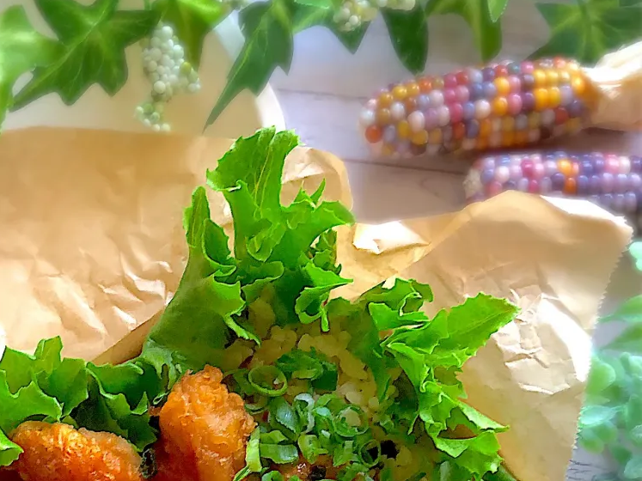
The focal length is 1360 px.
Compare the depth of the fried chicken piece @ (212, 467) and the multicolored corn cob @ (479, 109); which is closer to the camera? That would be the fried chicken piece.
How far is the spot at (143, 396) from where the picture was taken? 43.1 cm, roughly.
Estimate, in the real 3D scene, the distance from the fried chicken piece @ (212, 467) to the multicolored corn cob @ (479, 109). 17.2 cm
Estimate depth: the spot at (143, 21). Depth: 42.5 cm.
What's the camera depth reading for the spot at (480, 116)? It's 48.4 cm away.
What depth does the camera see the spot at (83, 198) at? It's 43.6 cm away.
